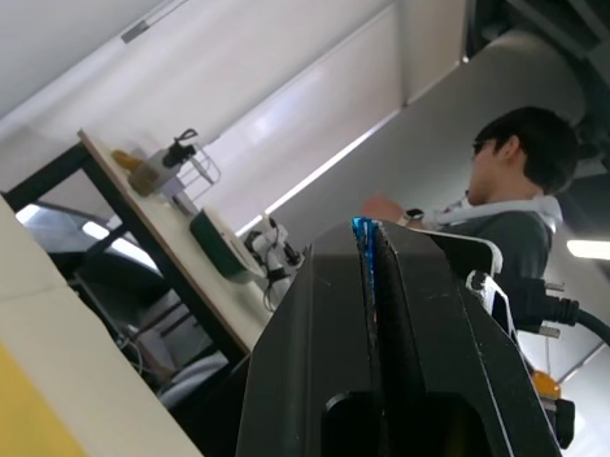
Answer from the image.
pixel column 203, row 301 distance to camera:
127.6 cm.
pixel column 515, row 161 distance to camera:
109.2 cm.
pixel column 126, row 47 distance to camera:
137.3 cm.
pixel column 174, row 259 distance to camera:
126.8 cm.
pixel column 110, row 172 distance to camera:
126.1 cm.
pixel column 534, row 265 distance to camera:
92.9 cm.
